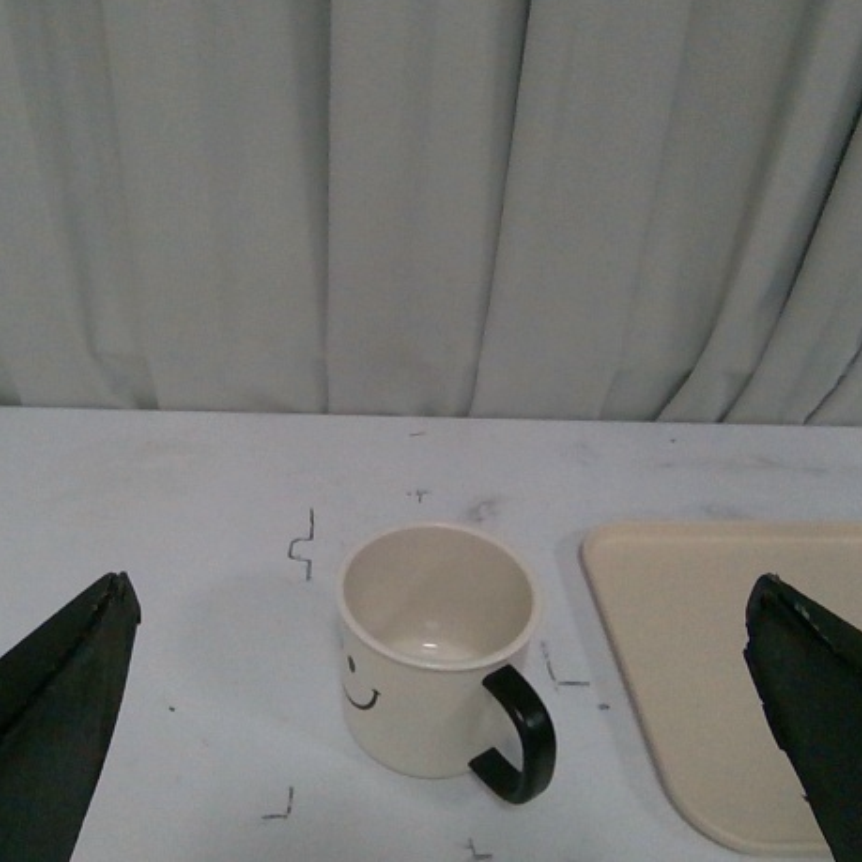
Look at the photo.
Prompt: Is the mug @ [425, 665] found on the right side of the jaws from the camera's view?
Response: Yes.

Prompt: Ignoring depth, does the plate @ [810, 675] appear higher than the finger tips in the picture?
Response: No.

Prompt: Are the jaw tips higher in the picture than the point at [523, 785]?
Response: Yes.

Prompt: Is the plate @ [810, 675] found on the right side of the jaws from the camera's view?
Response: Yes.

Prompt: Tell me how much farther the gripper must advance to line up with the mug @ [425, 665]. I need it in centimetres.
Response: 13.5cm.

